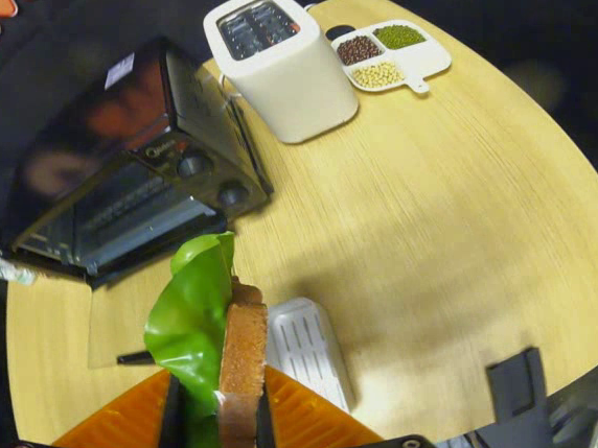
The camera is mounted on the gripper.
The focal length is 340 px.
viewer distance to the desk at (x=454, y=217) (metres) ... 0.344
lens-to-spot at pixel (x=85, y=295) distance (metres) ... 0.486
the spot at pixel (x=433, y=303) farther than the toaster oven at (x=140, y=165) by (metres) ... 0.045
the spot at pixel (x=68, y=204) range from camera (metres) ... 0.291
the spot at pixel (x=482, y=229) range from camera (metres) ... 0.329
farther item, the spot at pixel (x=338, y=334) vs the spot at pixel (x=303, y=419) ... spot at pixel (x=338, y=334)
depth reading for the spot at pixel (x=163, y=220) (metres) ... 0.434
